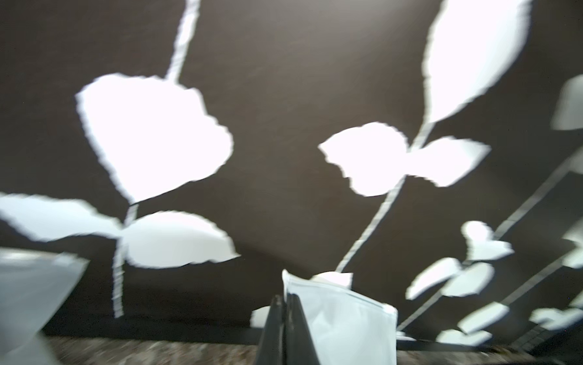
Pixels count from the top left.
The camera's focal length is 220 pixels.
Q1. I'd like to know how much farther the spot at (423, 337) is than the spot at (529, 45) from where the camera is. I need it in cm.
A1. 25

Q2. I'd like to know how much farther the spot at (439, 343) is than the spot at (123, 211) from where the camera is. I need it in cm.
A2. 25

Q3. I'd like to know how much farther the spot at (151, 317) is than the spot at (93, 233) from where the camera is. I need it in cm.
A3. 6

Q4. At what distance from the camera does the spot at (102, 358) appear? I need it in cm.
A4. 20

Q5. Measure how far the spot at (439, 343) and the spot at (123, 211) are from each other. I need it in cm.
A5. 56

